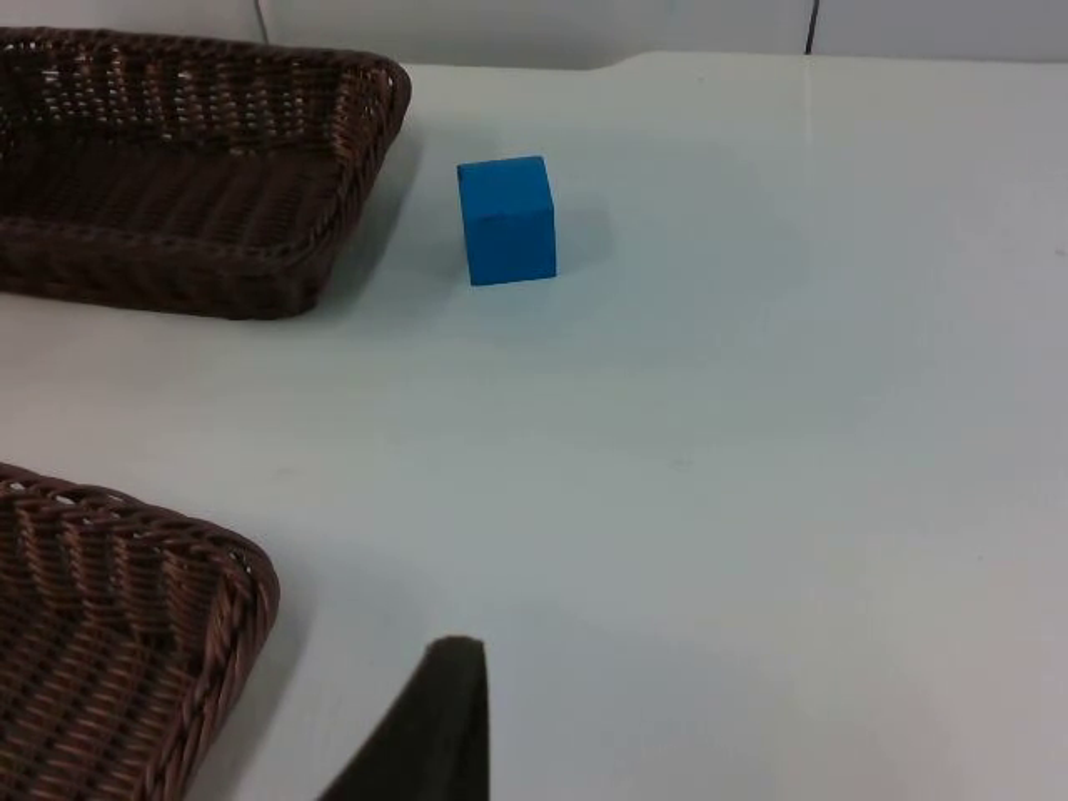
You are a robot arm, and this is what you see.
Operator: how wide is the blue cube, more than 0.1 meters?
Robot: no
